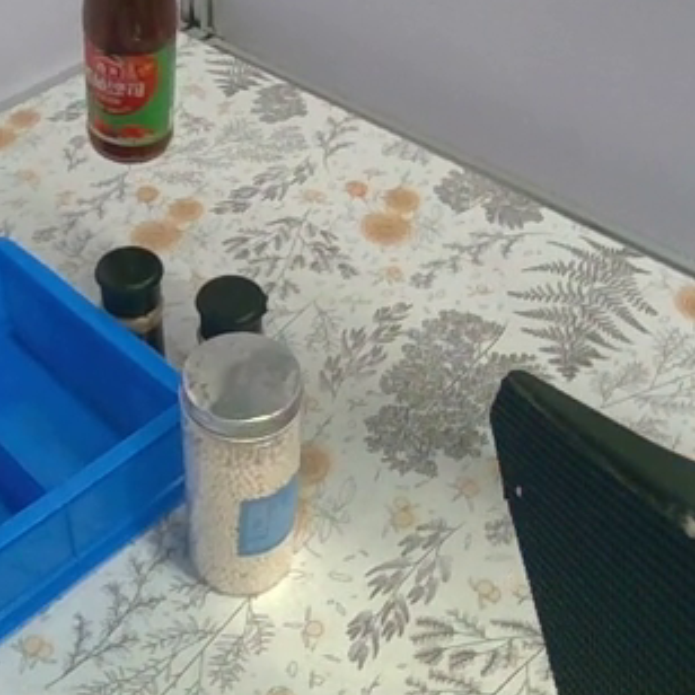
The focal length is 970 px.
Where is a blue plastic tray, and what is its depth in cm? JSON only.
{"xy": [25, 377], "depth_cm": 65.0}
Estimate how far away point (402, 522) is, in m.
0.570
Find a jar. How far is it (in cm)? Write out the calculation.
Location: (244, 368)
Endpoints: (186, 464), (298, 464)
Span in the image = 298 - 186 = 112 px
True span ≈ 5.5 cm
Depth = focal length · true span / span in the image = 970 · 5.5 / 112 = 47.6 cm
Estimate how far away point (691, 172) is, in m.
0.781
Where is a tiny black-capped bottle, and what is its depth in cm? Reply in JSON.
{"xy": [132, 265], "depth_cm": 58.3}
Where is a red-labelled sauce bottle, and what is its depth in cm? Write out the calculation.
Location: (132, 16)
Endpoints: (86, 42), (174, 42)
Span in the image = 174 - 86 = 88 px
True span ≈ 4.8 cm
Depth = focal length · true span / span in the image = 970 · 4.8 / 88 = 52.9 cm
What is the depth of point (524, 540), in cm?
13.5
